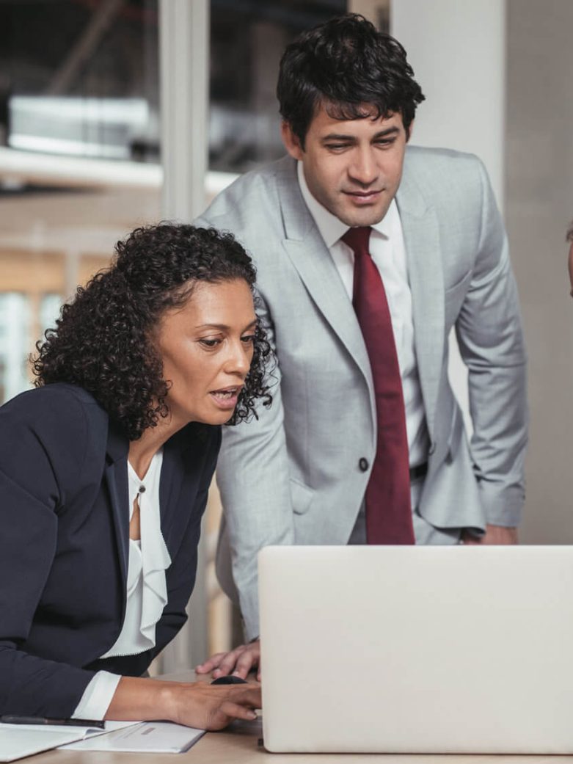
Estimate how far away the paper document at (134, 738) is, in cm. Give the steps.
Edges: (63, 746), (189, 748)
Real size ≈ 16.8 cm
Size in pixels = √((189 − 63)² + (748 − 746)²) = 126 px
Focal length ≈ 1200 px
Depth = focal length × real size ÷ size in pixels = 1200 × 16.8 ÷ 126 = 160.0 cm
